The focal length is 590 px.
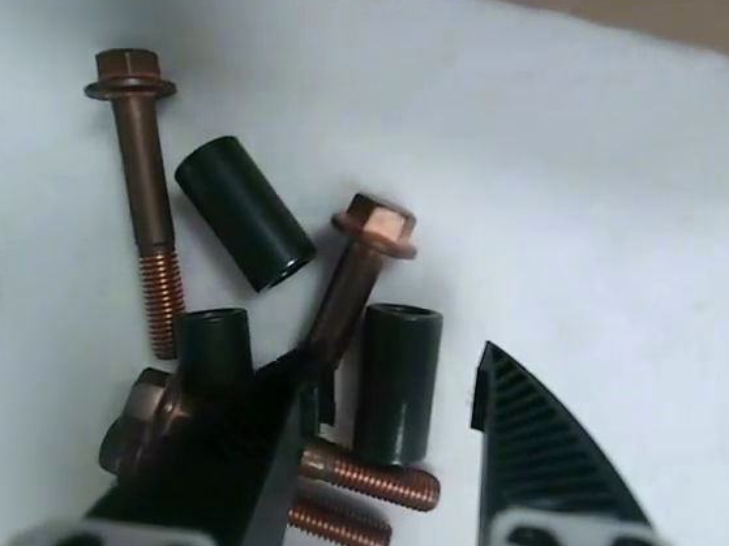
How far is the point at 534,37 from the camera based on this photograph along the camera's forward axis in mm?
127

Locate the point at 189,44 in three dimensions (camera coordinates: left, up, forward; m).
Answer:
(0.041, 0.053, 0.139)

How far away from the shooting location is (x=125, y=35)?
0.141 meters

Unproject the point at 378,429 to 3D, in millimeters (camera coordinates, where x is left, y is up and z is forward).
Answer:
(-3, -35, 130)

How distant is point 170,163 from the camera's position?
144 mm

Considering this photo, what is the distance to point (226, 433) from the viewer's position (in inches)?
4.01

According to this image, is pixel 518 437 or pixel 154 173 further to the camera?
pixel 154 173

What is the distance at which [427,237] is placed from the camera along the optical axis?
0.134m

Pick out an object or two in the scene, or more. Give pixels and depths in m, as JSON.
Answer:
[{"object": "black sleeve", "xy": [398, 381], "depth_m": 0.128}, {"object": "copper bolt", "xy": [356, 271], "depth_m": 0.132}]

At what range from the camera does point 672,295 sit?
127mm

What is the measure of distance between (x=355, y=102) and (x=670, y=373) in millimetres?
92

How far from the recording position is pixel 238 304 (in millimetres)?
144

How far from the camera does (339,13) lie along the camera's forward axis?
13.3 cm

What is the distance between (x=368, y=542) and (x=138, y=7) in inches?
5.37

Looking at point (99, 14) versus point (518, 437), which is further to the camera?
point (99, 14)

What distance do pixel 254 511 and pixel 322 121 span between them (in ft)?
0.283

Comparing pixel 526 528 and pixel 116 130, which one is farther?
pixel 116 130
